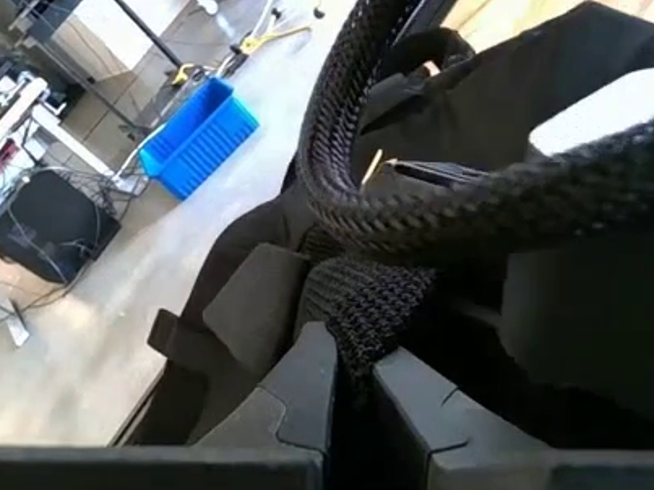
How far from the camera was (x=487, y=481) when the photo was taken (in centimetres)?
4.3

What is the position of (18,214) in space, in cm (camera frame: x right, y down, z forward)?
(-148.4, -14.6, 241.3)

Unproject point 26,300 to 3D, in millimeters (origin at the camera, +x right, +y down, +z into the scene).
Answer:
(-1629, 303, 2709)

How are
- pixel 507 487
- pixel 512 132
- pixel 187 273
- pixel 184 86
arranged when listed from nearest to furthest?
pixel 507 487 < pixel 512 132 < pixel 187 273 < pixel 184 86

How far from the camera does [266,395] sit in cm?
7.2

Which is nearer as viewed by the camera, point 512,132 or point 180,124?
point 512,132

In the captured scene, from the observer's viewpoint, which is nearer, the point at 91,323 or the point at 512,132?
the point at 512,132

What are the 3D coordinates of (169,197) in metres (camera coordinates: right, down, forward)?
(-0.774, -0.234, 2.531)

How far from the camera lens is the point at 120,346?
1.923m

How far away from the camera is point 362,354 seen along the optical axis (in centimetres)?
9.1

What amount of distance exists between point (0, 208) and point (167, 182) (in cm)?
83.4

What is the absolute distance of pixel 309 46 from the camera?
2.641 metres

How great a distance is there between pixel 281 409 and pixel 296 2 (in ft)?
10.590

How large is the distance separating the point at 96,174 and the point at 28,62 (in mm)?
699

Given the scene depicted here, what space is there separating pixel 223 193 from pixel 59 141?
1.230 metres

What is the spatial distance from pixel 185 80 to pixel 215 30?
68.7 centimetres

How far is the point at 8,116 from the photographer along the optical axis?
2436 mm

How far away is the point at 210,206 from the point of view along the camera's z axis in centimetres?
221.8

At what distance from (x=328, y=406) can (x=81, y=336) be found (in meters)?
2.351

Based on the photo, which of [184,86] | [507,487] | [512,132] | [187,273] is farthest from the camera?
[184,86]

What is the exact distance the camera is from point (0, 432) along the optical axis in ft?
6.561

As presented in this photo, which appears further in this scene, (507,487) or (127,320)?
(127,320)

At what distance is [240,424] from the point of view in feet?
0.211
